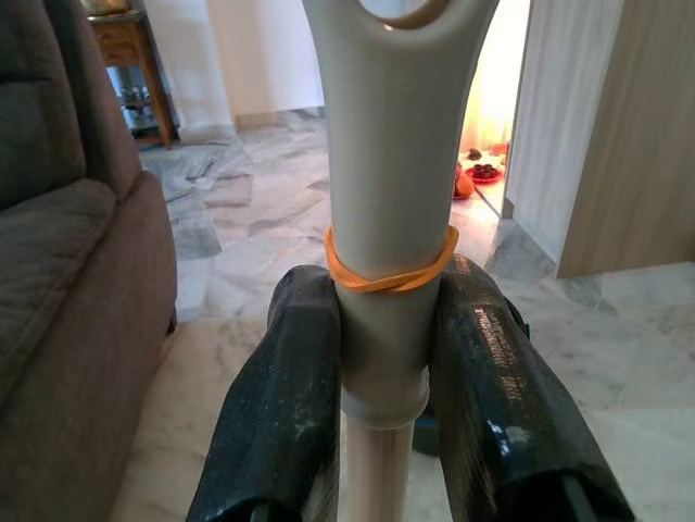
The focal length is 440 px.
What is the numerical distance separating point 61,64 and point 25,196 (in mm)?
263

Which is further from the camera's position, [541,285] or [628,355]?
[541,285]

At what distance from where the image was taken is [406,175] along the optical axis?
0.065 metres

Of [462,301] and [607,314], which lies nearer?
[462,301]

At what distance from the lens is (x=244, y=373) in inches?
2.73

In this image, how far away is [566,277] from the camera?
134.0 centimetres

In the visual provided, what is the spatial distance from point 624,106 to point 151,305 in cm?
115.5

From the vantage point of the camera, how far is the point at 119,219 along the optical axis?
88.4 cm

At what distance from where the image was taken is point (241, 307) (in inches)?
52.65

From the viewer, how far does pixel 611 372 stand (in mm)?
1030

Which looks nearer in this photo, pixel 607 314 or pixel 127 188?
pixel 127 188

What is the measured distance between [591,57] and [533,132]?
0.326m

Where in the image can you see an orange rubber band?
(392,282)

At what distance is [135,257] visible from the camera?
0.897m

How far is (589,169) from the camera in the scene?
112.6 centimetres

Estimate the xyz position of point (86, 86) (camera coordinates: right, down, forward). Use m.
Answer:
(-0.530, -0.347, 0.882)

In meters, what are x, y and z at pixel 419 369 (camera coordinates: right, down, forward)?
(0.015, 0.023, 0.095)

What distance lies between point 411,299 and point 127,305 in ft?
2.957

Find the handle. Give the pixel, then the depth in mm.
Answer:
[391,163], 64 mm
